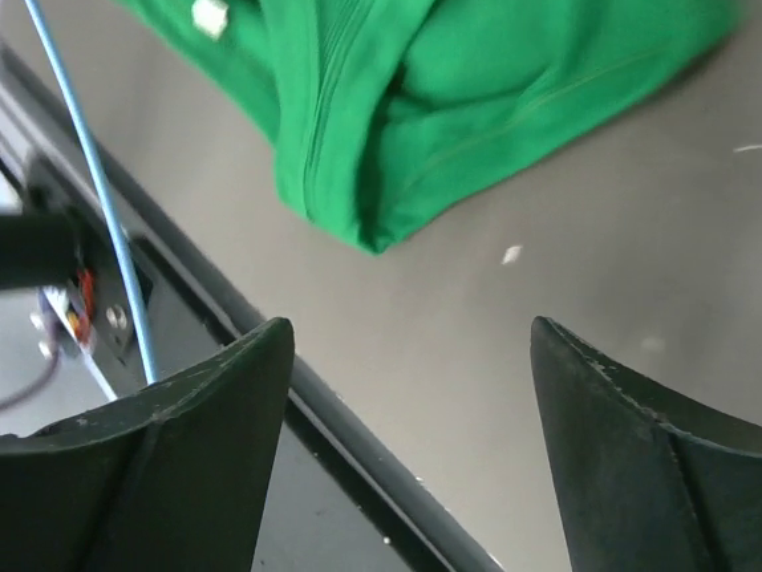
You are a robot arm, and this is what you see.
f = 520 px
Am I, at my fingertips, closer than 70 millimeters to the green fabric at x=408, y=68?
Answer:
No.
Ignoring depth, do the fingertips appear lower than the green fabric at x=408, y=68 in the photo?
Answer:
Yes.
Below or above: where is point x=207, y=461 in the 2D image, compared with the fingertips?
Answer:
Below.
